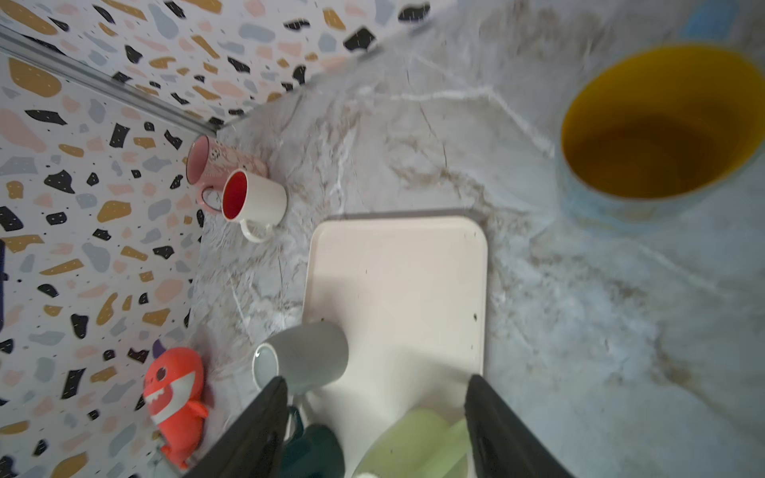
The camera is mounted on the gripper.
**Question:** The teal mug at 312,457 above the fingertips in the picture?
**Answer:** No.

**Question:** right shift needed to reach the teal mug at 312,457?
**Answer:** no

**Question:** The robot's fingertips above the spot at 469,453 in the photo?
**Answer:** Yes.

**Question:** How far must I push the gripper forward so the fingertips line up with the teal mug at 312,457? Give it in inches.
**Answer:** 4.7 in from the fingertips.

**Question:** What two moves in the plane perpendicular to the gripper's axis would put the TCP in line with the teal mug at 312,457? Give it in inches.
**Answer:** Go 3.2 in left and 11.3 in down.

